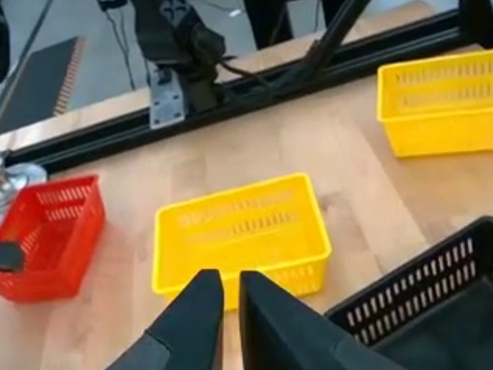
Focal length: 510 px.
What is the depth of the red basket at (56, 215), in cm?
59.0
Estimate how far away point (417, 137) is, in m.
0.510
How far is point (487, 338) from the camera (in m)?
0.364
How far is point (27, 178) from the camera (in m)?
0.686
